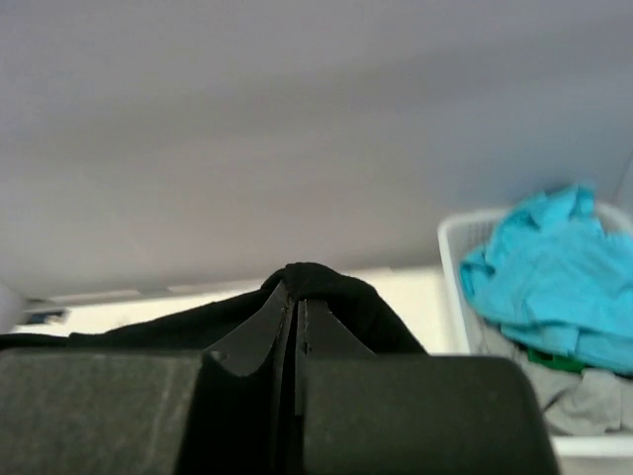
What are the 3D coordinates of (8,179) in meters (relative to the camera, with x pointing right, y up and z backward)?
(-0.503, 0.104, -0.624)

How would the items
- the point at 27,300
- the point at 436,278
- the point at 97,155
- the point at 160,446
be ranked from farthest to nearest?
the point at 27,300 > the point at 436,278 > the point at 97,155 > the point at 160,446

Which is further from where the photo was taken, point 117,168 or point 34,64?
point 117,168

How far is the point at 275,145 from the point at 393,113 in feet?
0.548

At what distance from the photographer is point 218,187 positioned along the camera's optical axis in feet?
2.005

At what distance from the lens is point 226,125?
20.80 inches

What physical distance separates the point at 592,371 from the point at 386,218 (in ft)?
1.115

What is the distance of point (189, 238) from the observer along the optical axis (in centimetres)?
70.5

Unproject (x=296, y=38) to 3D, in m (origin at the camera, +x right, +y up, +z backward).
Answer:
(-0.024, 0.235, -0.441)

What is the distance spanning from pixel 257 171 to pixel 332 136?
129 millimetres

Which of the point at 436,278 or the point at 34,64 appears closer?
the point at 34,64

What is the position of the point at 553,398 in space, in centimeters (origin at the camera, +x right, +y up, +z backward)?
(28.1, -18.4, -45.5)

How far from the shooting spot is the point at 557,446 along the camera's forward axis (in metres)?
0.384

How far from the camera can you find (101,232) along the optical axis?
2.311 ft

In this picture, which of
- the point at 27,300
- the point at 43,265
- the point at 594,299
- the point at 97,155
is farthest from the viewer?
the point at 27,300

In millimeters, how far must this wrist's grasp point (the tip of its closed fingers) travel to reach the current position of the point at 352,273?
587

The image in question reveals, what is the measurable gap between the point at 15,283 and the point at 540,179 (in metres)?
1.054

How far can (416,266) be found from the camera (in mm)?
709

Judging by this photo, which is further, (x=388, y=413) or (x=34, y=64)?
(x=34, y=64)

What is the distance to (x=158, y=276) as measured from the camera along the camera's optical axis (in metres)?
0.797

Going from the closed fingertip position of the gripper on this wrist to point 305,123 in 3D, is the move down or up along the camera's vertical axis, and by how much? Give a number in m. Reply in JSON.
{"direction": "up", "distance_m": 0.178}

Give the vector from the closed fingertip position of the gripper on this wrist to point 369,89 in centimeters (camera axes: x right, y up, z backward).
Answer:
(7.2, 20.8, -33.1)

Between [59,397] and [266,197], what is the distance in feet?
1.958

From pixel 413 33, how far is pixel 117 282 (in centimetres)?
73.6

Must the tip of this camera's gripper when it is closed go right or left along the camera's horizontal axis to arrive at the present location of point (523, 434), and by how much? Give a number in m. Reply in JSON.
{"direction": "right", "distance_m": 0.023}

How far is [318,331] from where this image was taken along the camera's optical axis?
9.2 cm

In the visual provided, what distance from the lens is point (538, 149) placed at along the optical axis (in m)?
0.527
